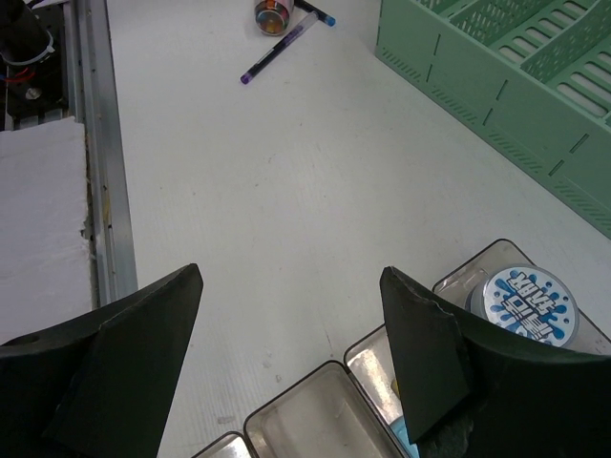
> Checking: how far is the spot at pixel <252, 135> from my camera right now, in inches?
16.4 inches
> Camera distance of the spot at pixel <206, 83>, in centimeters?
45.4 centimeters
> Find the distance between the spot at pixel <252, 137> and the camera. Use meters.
0.414 meters
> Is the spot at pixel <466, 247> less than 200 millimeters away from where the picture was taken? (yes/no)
no
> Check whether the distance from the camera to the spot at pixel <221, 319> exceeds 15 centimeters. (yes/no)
yes
